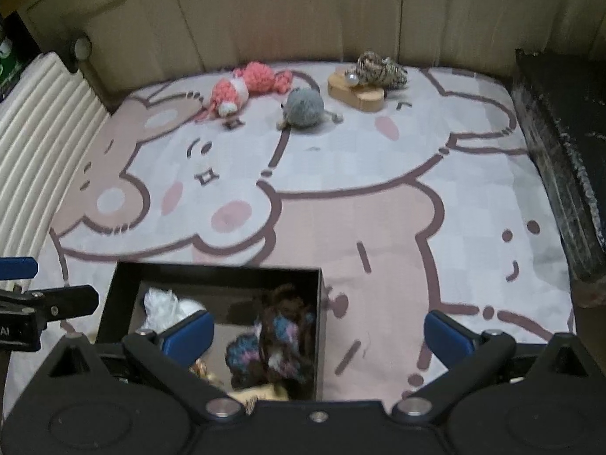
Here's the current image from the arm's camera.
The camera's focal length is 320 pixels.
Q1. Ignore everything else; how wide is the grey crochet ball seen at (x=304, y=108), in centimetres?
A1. About 5.3 centimetres.

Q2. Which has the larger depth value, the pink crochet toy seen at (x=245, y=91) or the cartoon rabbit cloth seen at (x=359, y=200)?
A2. The pink crochet toy.

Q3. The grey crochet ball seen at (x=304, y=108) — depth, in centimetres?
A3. About 37.8 centimetres.

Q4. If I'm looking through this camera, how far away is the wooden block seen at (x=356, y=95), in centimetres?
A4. About 41.1 centimetres.

